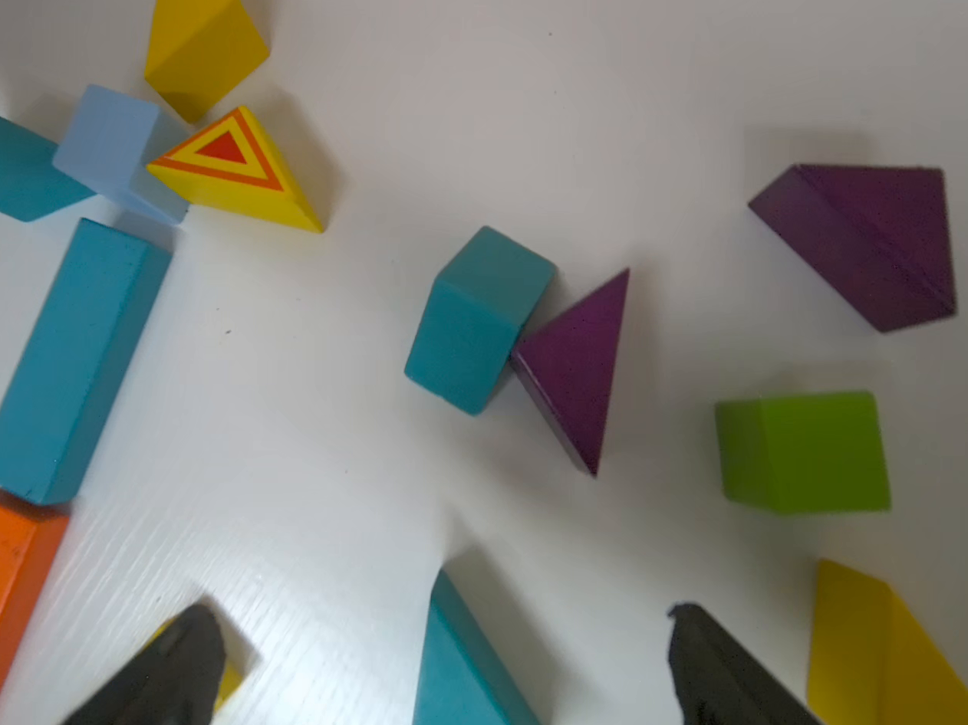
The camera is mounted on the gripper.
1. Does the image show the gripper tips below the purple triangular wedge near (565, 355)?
Yes.
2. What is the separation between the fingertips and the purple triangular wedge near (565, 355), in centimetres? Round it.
8 cm.
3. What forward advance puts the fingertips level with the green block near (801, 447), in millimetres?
53 mm.
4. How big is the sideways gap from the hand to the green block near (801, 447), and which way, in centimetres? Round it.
10 cm right.
